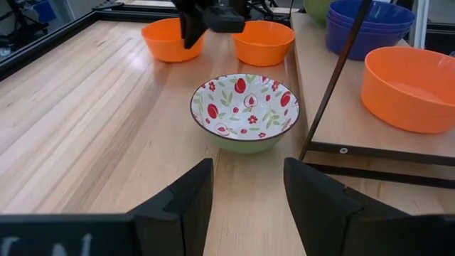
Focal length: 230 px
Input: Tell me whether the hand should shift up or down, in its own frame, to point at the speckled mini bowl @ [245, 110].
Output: down
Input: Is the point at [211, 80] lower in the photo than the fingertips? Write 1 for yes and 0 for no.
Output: 0
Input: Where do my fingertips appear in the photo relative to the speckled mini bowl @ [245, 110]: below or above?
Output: below
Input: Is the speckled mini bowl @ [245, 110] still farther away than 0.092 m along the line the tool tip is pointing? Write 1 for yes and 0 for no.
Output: 1
